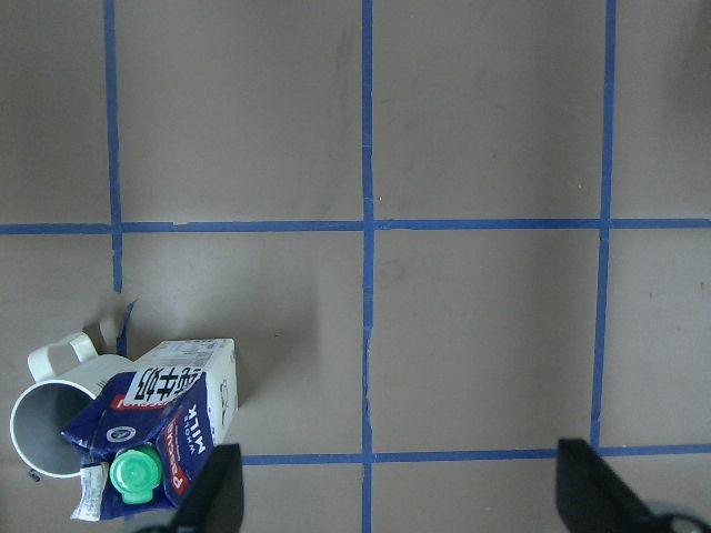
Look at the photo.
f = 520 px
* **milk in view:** yes
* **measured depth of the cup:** 18 inches
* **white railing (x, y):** not in frame
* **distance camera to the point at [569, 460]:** 5 inches
